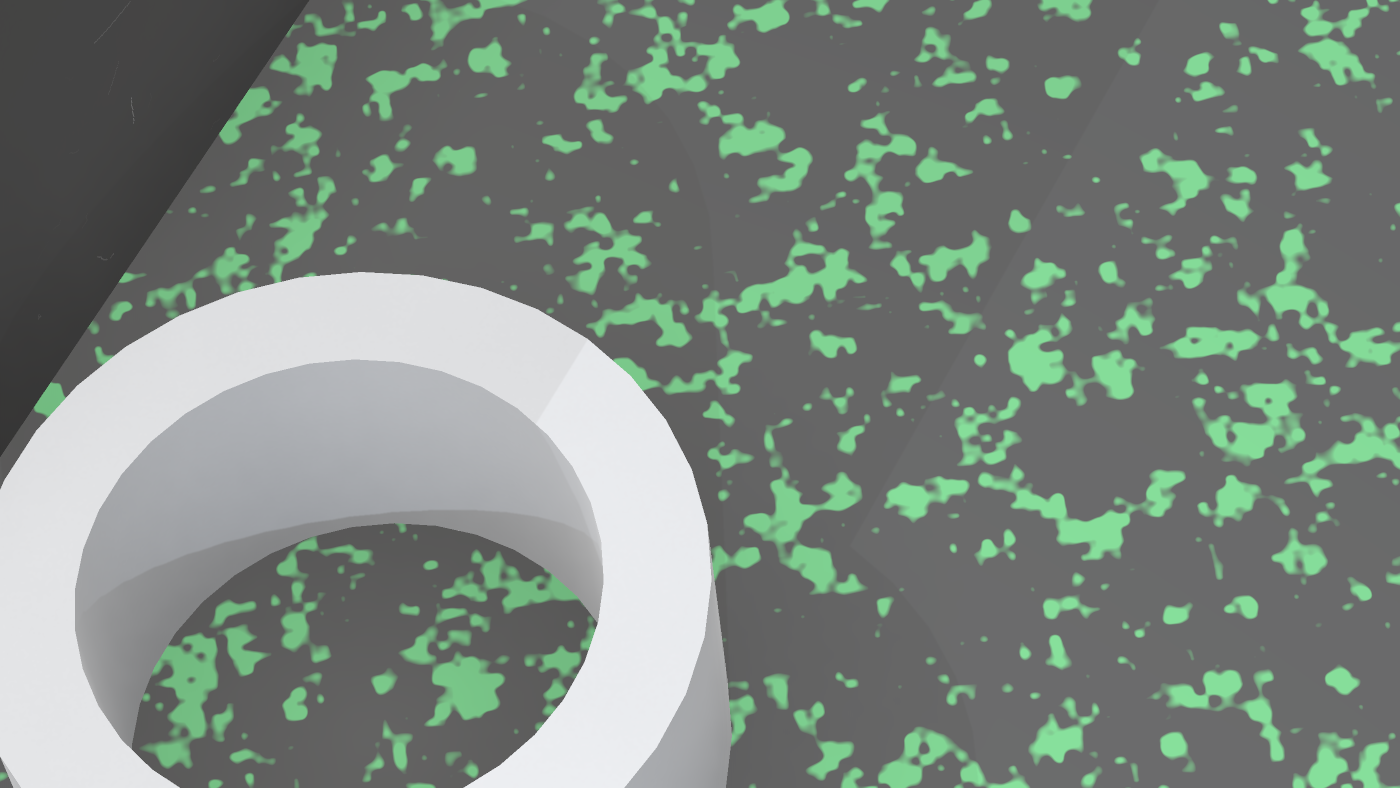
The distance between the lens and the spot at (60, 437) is 0.675m.
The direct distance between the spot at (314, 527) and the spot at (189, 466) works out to 0.036m.
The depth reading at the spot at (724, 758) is 0.687m.
